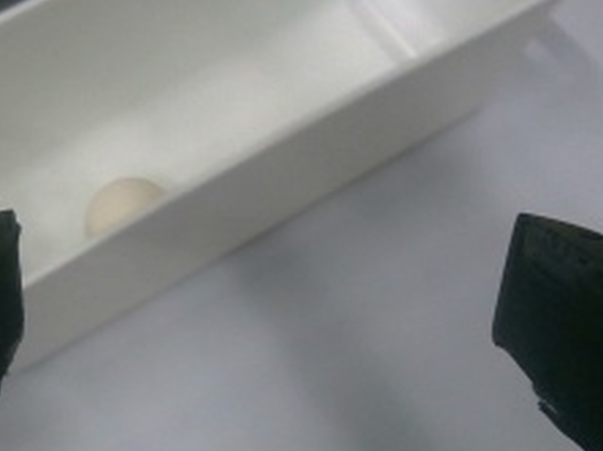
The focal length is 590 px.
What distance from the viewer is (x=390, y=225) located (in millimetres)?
274

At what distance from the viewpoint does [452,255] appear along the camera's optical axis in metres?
0.272

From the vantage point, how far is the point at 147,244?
0.191m

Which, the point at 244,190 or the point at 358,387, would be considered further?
the point at 358,387

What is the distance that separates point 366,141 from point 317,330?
0.273 ft

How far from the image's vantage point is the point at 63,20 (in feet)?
0.687

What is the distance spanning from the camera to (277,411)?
0.245 meters

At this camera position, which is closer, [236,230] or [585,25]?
[236,230]

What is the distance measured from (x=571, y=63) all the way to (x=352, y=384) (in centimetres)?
18.8

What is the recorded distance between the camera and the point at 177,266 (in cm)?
23.1

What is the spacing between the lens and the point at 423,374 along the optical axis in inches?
10.01

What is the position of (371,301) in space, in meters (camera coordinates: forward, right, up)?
(0.263, 0.029, -0.032)

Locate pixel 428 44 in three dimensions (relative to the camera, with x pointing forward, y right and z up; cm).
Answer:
(29.9, 6.0, 8.8)

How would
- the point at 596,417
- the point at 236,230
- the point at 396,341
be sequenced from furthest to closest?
1. the point at 396,341
2. the point at 236,230
3. the point at 596,417

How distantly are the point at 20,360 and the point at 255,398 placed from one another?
0.098 m

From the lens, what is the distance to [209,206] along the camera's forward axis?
0.643ft

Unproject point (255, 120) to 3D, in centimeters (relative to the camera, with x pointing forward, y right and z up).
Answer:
(28.7, -2.3, 5.2)

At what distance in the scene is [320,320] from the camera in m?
0.259

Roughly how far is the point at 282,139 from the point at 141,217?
0.049m

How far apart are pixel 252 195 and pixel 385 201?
87 millimetres

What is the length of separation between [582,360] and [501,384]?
18.4 centimetres

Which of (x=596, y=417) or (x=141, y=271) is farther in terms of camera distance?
(x=141, y=271)

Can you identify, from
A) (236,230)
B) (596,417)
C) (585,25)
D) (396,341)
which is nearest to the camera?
(596,417)
